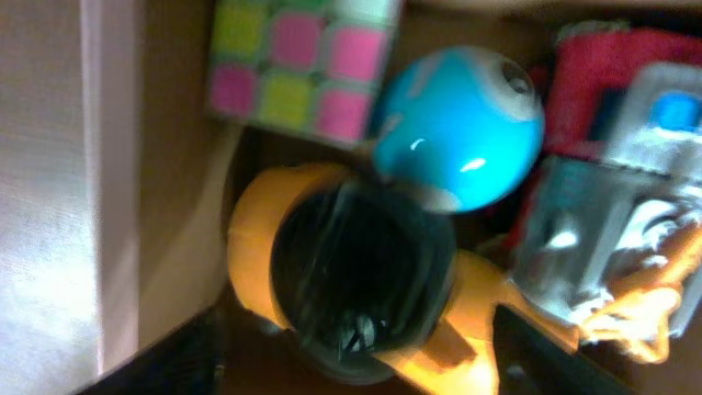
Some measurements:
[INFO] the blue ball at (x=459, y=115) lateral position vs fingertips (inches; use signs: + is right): +1.4
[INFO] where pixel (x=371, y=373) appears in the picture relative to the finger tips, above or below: below
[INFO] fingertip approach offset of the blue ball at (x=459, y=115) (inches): 1.6
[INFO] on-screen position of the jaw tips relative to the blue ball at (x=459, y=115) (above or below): below
